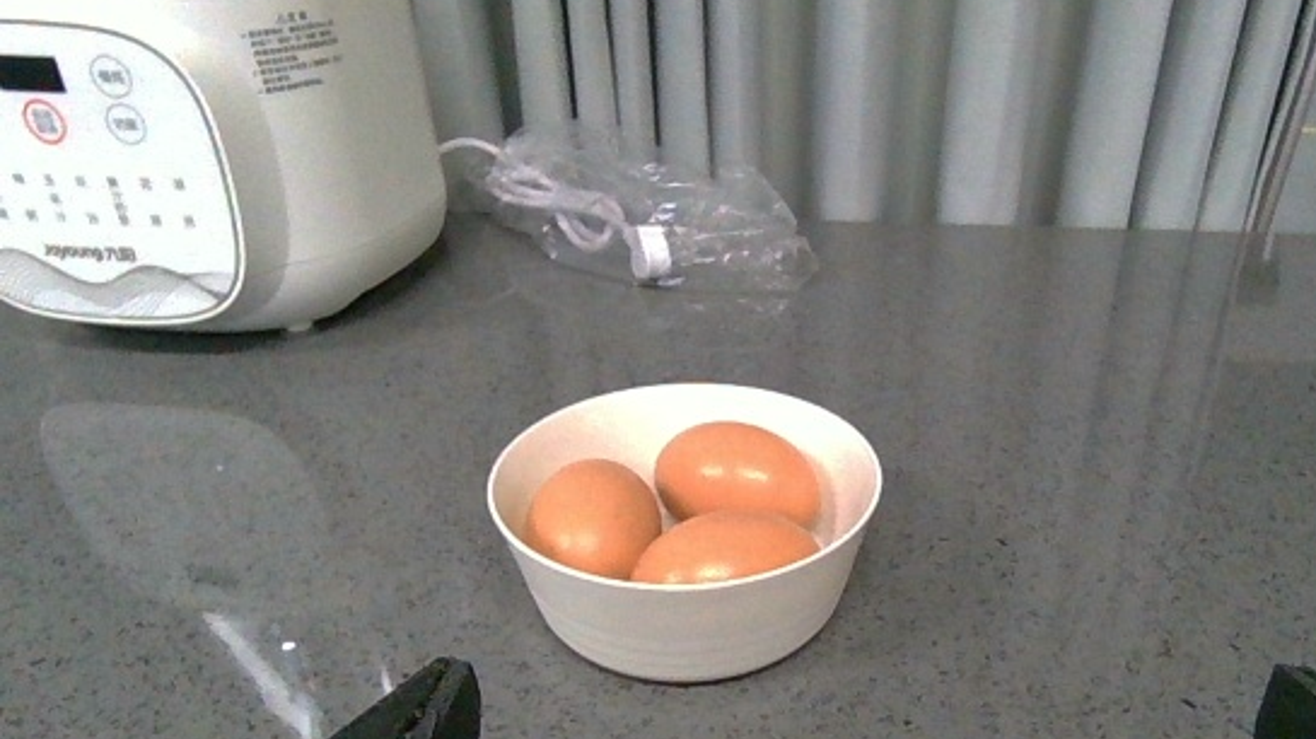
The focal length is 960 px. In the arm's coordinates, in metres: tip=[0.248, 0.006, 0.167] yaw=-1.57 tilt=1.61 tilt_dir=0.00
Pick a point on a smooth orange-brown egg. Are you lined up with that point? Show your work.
Smooth orange-brown egg: at (715, 547)
Going straight down, the gripper lands: below the picture
Gap right in the picture: about -0.026 m
Gap up in the picture: about 0.148 m
Picture right, in the arm's axes = (cos(yaw), sin(yaw)) = (cos(-1.57), sin(-1.57)) = (0.001, -1.000)
Picture up, in the arm's axes = (-sin(yaw), cos(yaw)) = (1.000, 0.001)
Move = gap right * picture right + gap up * picture up = -0.026 * (0.001, -1.000) + 0.148 * (1.000, 0.001) = (0.148, 0.026) m
Goal = tip + move = (0.248, 0.006) + (0.148, 0.026) = (0.396, 0.032) m
Distance to move = sqrt(0.148^2 + 0.026^2) = 0.150 m
Lined up (within 0.02 m)? 0.150 >= 0.02, so no
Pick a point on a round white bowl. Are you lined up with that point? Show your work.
Round white bowl: at (737, 626)
Going straight down, the gripper lands: below the picture
Gap right in the picture: about -0.020 m
Gap up in the picture: about 0.133 m
Picture right, in the arm's axes = (cos(yaw), sin(yaw)) = (cos(-1.57), sin(-1.57)) = (0.001, -1.000)
Picture up, in the arm's axes = (-sin(yaw), cos(yaw)) = (1.000, 0.001)
Move = gap right * picture right + gap up * picture up = -0.020 * (0.001, -1.000) + 0.133 * (1.000, 0.001) = (0.133, 0.020) m
Goal = tip + move = (0.248, 0.006) + (0.133, 0.020) = (0.381, 0.026) m
Distance to move = sqrt(0.133^2 + 0.020^2) = 0.134 m
Lined up (within 0.02 m)? 0.134 >= 0.02, so no
